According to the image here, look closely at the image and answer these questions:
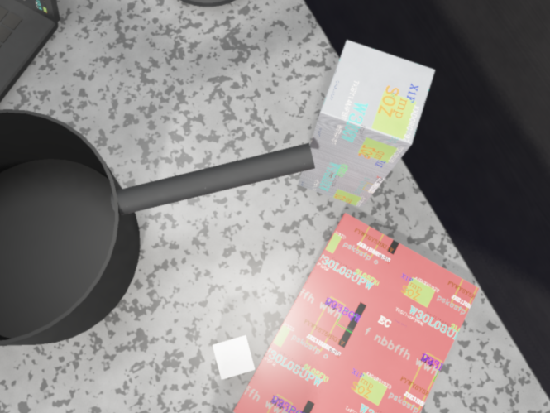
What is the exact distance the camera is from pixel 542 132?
3.007 ft

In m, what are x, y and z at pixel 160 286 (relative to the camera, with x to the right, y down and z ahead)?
(-0.115, 0.081, 0.561)

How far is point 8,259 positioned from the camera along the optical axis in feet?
1.824

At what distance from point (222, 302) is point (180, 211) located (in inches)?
4.11

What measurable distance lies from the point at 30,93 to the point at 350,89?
0.377 metres

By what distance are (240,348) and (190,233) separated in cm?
13.1

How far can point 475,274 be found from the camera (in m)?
1.381

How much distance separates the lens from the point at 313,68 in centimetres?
63.2

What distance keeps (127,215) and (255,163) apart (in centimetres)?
13.7

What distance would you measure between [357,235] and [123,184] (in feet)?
0.823

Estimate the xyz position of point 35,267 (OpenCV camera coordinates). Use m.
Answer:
(-0.241, 0.062, 0.555)

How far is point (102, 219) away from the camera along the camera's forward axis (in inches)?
22.49

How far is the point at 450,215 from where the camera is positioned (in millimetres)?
1361

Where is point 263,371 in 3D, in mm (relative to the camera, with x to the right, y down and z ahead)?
(-11, 158, 537)

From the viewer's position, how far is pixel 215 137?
0.605m

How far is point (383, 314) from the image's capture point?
0.556m

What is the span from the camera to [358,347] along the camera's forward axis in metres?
0.547

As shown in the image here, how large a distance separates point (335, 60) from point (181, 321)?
13.17 inches
